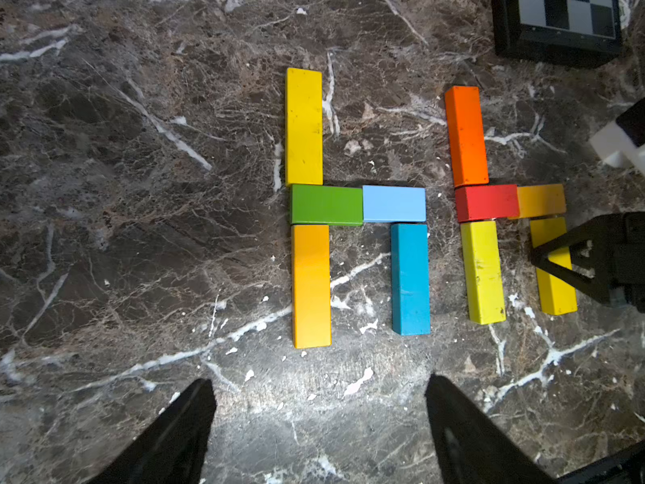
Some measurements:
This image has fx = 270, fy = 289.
Is the point at (571, 404) set back farther from the camera than the point at (324, 280)? Yes or no?
Yes
Checking: how far is the point at (340, 332) from the point at (524, 139)?
0.277 m
The point at (489, 182) or the point at (197, 272), farther from camera?
The point at (489, 182)
Calculate the distance from the point at (197, 272) to the point at (324, 280).
0.100 m
